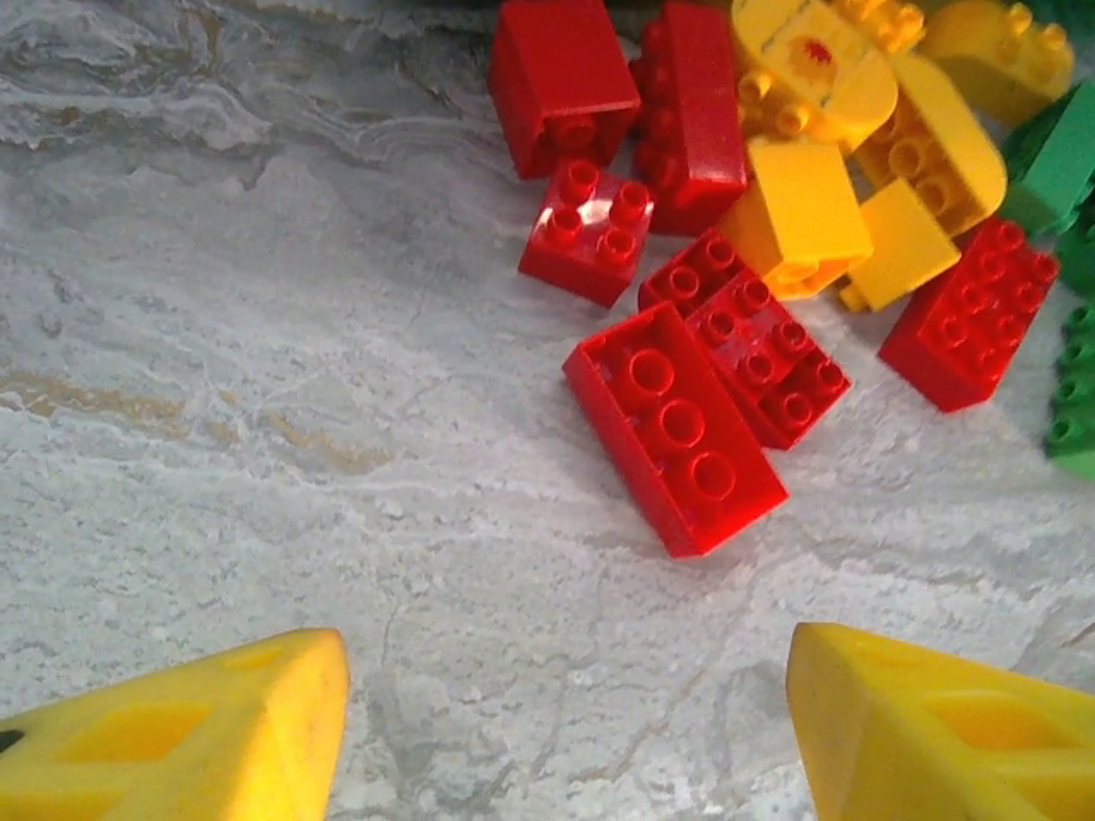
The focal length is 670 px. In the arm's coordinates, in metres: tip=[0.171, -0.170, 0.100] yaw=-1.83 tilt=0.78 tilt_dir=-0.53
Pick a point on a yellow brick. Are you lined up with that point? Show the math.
Yellow brick: pixel (914, 248)
Spot straight below the gripper: (480, 643)
Offset right in the picture ≈ 0.129 m
Offset up in the picture ≈ 0.116 m
Picture right, in the arm's axes = (cos(yaw), sin(yaw)) = (cos(-1.83), sin(-1.83)) = (-0.256, -0.967)
Picture up, in the arm's axes = (-sin(yaw), cos(yaw)) = (0.967, -0.256)
Move = offset right · picture right + offset up · picture up = 0.129 · (-0.256, -0.967) + 0.116 · (0.967, -0.256) = (0.079, -0.154) m
New position = tip + move = (0.171, -0.170) + (0.079, -0.154) = (0.250, -0.324) m
Distance to move = √(0.079² + (-0.154)²) = 0.173 m
Lined up (within 0.02 m)? 0.173 ≥ 0.02, so no
